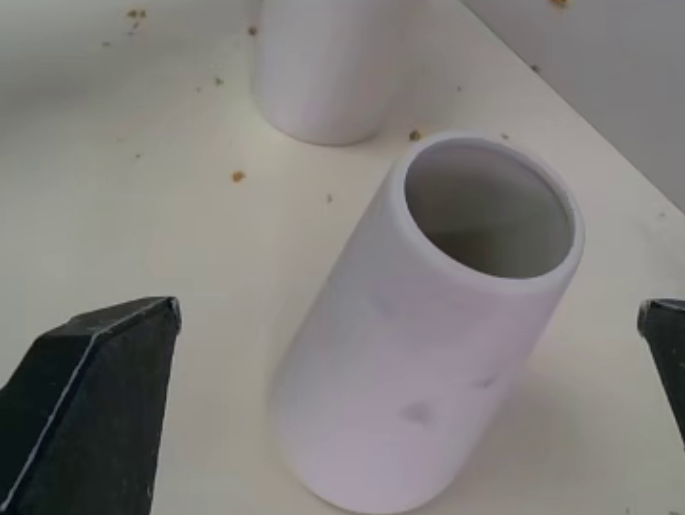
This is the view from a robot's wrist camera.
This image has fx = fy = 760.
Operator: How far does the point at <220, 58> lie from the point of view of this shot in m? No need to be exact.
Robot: 0.42 m.
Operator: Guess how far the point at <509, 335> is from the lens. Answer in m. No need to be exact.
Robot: 0.20 m.
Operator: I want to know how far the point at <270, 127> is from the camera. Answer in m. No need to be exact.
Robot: 0.39 m.
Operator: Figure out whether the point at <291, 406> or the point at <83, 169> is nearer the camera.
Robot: The point at <291, 406>.
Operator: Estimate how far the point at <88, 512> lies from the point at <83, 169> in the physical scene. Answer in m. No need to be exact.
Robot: 0.30 m.
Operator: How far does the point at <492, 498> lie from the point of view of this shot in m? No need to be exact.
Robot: 0.30 m.
